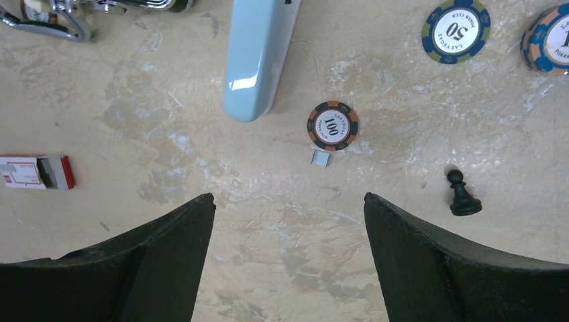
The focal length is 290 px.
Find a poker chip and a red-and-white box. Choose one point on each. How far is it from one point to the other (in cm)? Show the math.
Poker chip: pixel (333, 119), depth ≈ 22.9 cm
Red-and-white box: pixel (32, 171), depth ≈ 33.1 cm
Gap across the image ≈ 33.3 cm
Depth gap = 33.1 - 22.9 = 10.2 cm
Straight-line distance = sqrt(gap across the image^2 + depth gap^2) = sqrt(33.3^2 + 10.2^2) = 34.8 cm
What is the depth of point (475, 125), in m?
0.206
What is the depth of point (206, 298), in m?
0.340
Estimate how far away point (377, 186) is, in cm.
24.0
